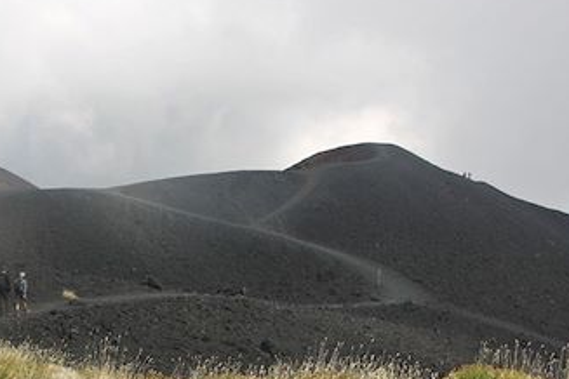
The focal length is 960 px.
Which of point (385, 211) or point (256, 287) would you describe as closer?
point (256, 287)

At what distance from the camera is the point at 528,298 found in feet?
210

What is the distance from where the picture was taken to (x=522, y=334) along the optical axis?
47.5 m

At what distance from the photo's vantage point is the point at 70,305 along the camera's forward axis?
108ft

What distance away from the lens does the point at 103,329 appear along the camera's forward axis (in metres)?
28.0

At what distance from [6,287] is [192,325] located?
7884mm

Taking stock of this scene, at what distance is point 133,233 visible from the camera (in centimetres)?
6308

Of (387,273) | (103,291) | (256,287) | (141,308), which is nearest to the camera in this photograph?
(141,308)

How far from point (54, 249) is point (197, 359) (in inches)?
1383

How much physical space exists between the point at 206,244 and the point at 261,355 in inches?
1386

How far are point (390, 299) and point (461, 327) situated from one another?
34.6 ft

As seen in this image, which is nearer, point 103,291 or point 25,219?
point 103,291

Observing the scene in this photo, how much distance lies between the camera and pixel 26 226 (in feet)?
203

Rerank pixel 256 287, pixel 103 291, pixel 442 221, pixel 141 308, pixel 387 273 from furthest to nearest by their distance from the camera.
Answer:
pixel 442 221 > pixel 387 273 > pixel 256 287 > pixel 103 291 > pixel 141 308

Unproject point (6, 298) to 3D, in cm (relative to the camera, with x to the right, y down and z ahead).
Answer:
(-972, 379, 3281)

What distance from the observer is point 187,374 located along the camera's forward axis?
23648 mm

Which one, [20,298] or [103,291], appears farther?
[103,291]

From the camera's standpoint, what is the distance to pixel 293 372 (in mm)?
19707

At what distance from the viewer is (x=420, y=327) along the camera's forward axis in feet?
134

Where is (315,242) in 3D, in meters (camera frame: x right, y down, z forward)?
(2.37, 4.15, 74.70)

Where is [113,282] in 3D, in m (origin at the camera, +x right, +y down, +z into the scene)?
(-7.78, 4.25, 43.29)

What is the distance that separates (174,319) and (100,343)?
13.5ft

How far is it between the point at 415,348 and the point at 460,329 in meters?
11.4
